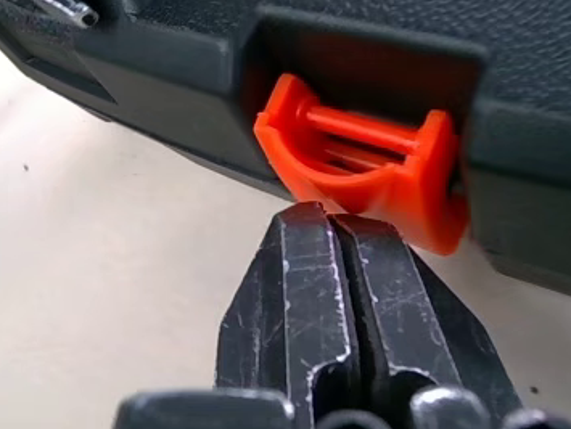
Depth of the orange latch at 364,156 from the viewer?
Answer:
About 0.092 m from the camera.
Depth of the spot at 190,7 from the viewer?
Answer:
About 0.096 m from the camera.
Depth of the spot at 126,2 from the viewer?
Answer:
About 0.101 m from the camera.
